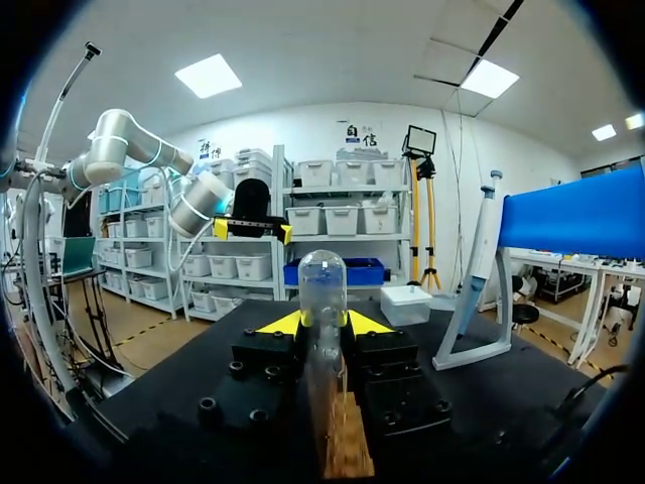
camera range to the spot at pixel (303, 106): 2.35 meters
the spot at pixel (342, 57) camera distance: 1.51 meters
the spot at pixel (190, 105) distance from viewpoint: 1.94 meters
dist the spot at pixel (159, 124) to the spot at pixel (303, 106): 2.25 meters
point-to-point distance the spot at pixel (354, 293)–the spot at pixel (342, 57): 2.40 meters
distance between the spot at pixel (164, 305) and the spot at pixel (278, 67): 3.01 meters
camera depth of the spot at pixel (278, 67): 1.60 meters
sensor-to-spot at pixel (354, 293) distance: 2.14 meters
